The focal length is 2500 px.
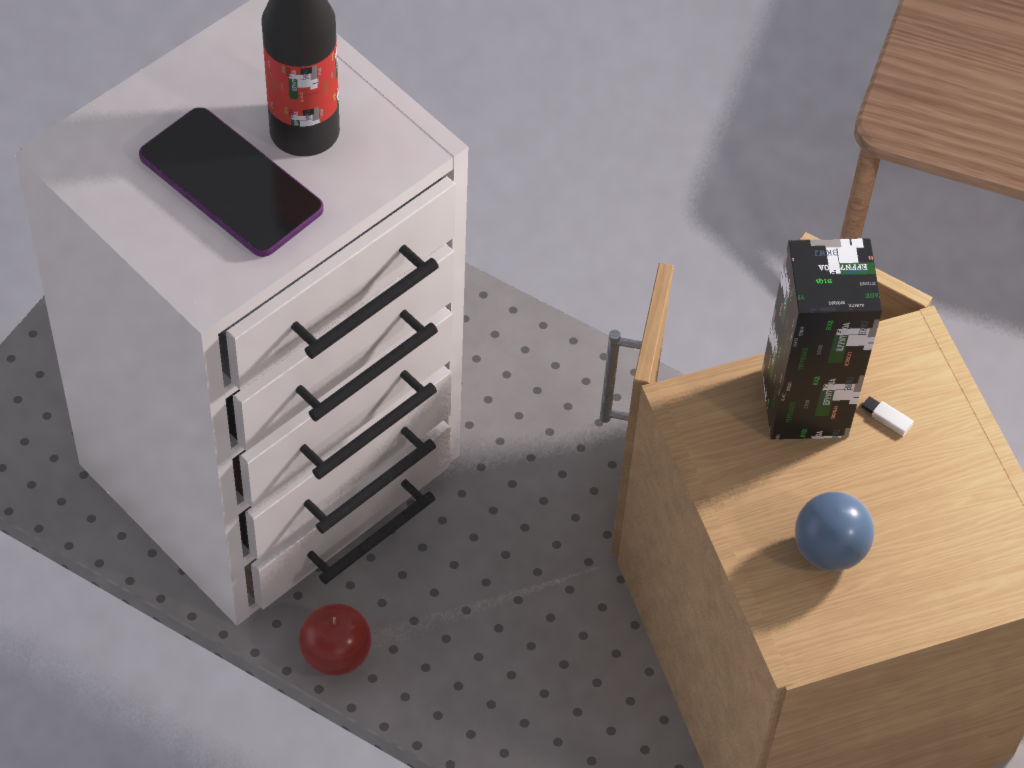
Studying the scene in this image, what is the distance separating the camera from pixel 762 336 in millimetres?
3588

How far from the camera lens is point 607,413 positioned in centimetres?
245.8

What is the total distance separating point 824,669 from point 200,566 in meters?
0.654

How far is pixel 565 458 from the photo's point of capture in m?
2.547

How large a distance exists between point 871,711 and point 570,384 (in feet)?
1.901

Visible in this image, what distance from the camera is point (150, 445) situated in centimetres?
230.1

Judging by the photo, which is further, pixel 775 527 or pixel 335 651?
pixel 335 651

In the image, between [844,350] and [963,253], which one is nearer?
[844,350]

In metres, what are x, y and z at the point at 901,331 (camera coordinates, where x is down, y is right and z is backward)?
(-0.047, 0.352, -2.262)

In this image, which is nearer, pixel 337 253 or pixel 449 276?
pixel 337 253

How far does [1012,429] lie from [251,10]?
5.407 ft

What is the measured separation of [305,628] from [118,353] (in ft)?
1.110

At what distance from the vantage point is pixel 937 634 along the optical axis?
6.859ft

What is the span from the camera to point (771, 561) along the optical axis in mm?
2125

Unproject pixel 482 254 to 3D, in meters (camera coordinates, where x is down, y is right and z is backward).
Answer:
(-0.189, -0.043, -3.653)

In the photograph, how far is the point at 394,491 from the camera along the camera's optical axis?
245.9cm

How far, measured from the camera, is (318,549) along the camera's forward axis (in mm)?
2420
